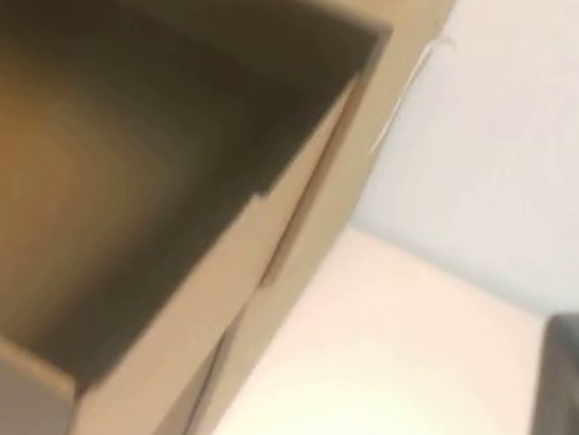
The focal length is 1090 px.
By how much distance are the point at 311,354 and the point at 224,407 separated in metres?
0.109

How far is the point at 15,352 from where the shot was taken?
289 millimetres

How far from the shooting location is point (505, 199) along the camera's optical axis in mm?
783

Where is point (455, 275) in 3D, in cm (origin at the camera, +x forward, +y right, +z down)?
(83.6, 12.4, 4.3)

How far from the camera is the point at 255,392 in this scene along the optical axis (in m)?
0.659

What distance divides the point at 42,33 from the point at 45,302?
183 millimetres

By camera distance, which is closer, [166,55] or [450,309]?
[166,55]

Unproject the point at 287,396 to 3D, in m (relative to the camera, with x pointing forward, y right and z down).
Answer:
(0.666, -0.001, 0.108)

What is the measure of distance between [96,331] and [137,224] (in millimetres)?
65

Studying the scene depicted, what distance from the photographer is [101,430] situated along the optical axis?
0.329 m

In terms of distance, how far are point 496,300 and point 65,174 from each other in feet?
1.408

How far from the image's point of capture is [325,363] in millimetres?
703

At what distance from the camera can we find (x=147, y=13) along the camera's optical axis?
0.601 m

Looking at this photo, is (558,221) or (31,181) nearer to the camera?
(31,181)

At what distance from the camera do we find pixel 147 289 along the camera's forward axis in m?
0.464

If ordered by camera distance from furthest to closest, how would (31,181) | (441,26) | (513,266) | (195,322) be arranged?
1. (513,266)
2. (441,26)
3. (31,181)
4. (195,322)

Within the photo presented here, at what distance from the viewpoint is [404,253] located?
2.770 ft

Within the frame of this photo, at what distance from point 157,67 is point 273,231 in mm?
154

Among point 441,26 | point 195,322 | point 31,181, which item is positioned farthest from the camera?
point 441,26

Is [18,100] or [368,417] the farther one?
[368,417]

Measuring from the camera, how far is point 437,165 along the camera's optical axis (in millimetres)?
788

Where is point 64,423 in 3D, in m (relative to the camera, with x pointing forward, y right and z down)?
(0.294, -0.061, 0.056)

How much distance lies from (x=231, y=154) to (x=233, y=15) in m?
0.091
